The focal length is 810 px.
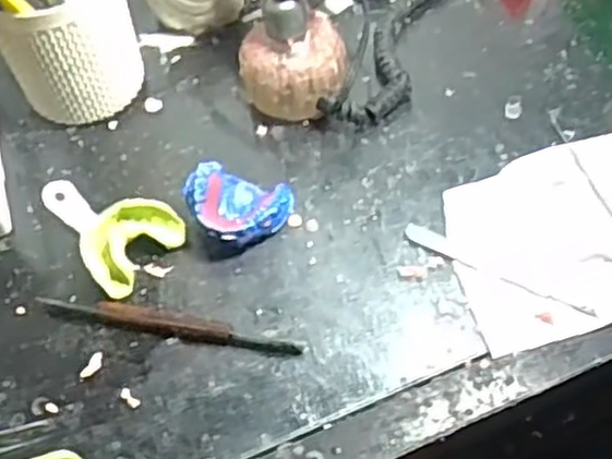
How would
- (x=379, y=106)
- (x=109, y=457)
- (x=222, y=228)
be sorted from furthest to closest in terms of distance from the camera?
(x=379, y=106)
(x=222, y=228)
(x=109, y=457)

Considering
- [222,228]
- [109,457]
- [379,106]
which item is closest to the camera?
[109,457]

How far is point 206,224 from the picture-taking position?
1.696ft

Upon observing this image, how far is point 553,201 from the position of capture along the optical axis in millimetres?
524

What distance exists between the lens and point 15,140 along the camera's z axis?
0.607 metres

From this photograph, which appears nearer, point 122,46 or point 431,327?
point 431,327

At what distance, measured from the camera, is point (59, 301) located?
52.1cm

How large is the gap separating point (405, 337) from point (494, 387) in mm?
60

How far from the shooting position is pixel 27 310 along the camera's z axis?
20.46 inches

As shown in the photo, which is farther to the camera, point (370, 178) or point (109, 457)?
point (370, 178)

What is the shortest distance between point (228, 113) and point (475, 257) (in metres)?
0.215

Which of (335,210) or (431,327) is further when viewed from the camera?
(335,210)

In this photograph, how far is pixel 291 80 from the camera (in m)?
0.562

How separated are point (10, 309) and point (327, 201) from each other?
217 millimetres

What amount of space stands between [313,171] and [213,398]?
0.578ft

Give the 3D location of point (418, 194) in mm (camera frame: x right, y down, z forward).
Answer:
(76, -24, 545)

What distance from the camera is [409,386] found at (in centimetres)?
46.9

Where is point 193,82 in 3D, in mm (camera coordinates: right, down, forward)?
(-86, -113, 627)

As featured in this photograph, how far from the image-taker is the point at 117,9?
56.9 centimetres

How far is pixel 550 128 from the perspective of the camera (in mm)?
566

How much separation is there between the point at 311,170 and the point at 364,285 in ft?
0.331

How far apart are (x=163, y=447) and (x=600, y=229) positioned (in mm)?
301

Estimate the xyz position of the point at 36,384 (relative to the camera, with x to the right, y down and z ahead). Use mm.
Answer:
(-162, 93, 489)
